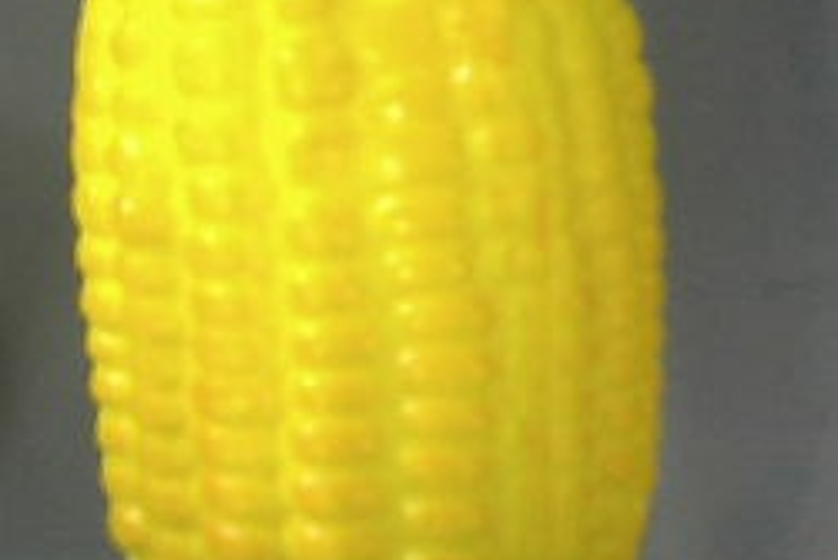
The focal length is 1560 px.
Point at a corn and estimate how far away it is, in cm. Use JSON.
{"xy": [367, 192], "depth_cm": 12.6}
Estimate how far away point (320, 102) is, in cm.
12.7
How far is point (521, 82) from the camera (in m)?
0.127
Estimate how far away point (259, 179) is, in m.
0.129
